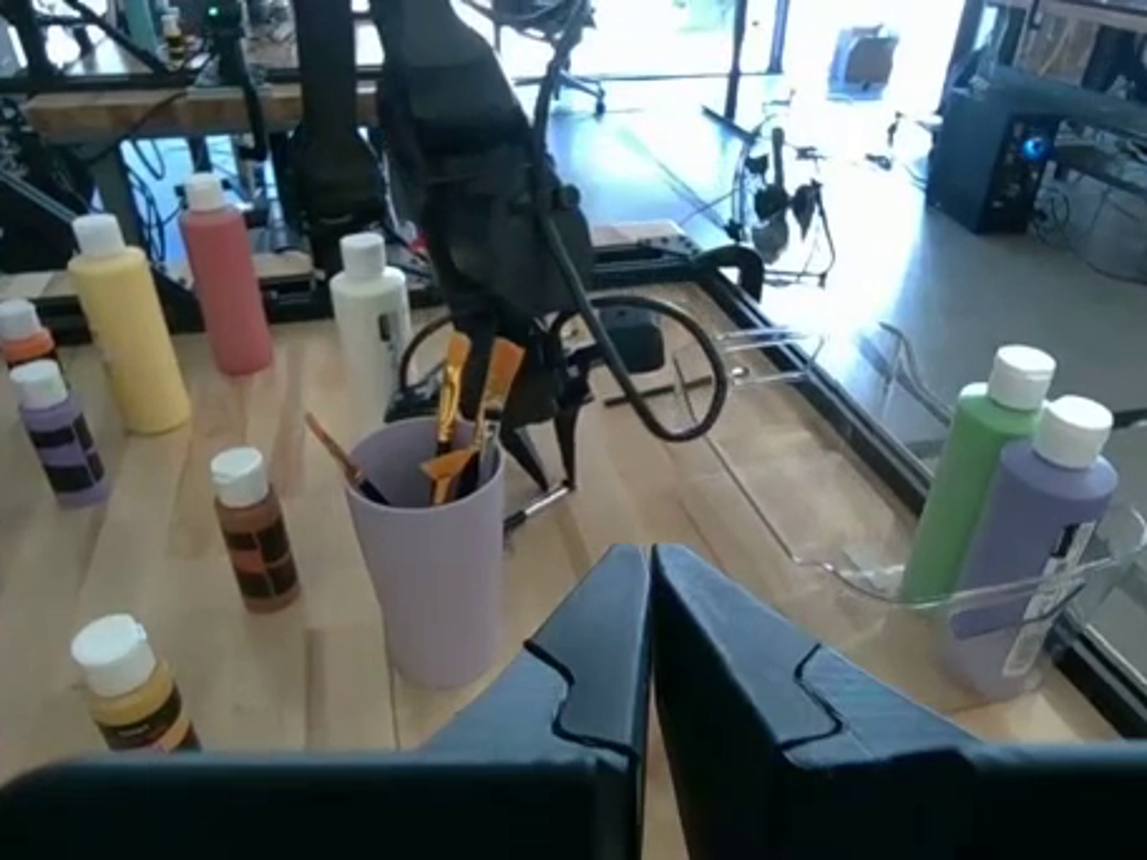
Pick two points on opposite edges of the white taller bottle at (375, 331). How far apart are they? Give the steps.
True size ≈ 4.5 cm
Edge pixels: (341, 338), (408, 325)
Size in the image = √((408 - 341)² + (338 - 325)²) = 68 px
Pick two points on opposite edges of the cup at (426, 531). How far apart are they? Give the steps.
True size ≈ 14.3 cm
Edge pixels: (426, 418), (426, 685)
Size in the image = 685 - 418 = 267 px
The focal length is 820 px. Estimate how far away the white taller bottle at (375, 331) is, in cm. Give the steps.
Distance = focal length · true size / size in the image = 820 · 4.5 / 68 = 54.3 cm
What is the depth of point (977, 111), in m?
3.131
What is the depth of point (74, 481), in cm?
54.0
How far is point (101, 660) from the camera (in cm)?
32.5
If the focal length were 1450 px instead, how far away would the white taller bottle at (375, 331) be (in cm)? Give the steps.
Distance = focal length · true size / size in the image = 1450 · 4.5 / 68 = 96.0 cm
